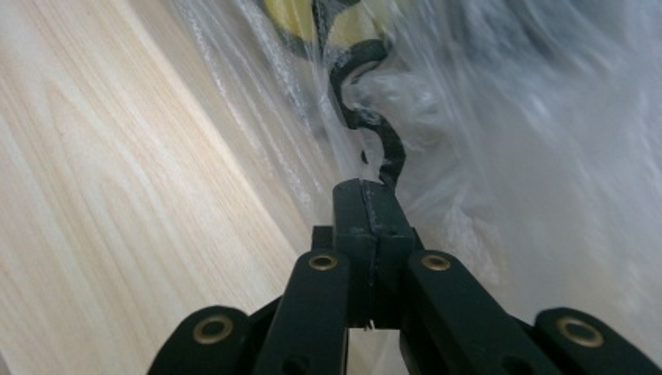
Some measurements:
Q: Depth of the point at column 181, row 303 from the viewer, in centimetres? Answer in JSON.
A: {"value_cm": 12.6}
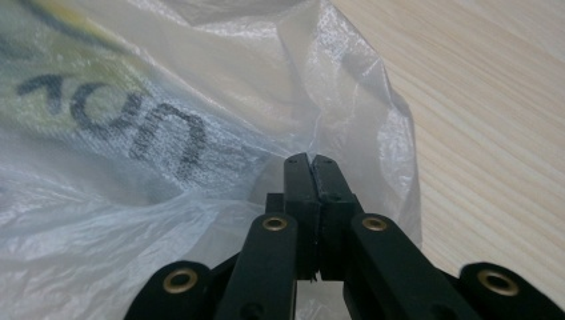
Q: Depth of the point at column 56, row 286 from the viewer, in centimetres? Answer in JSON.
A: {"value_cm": 12.8}
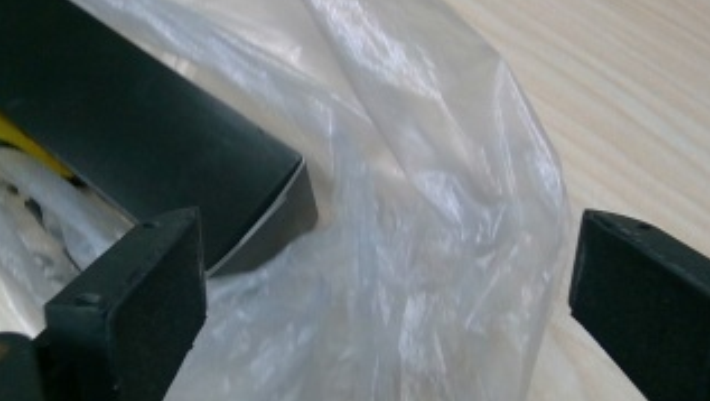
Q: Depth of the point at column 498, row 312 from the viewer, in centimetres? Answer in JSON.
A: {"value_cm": 16.2}
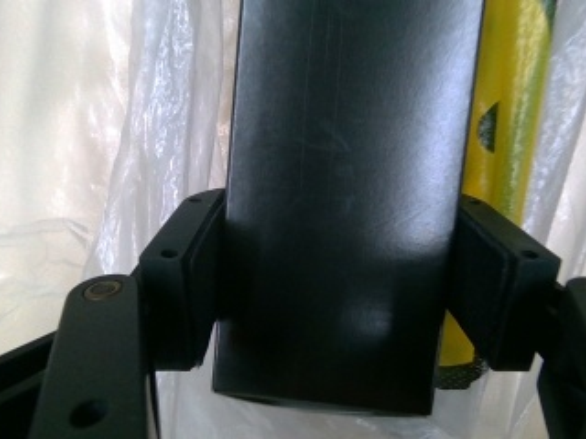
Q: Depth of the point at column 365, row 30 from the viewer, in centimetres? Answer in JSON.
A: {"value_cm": 8.3}
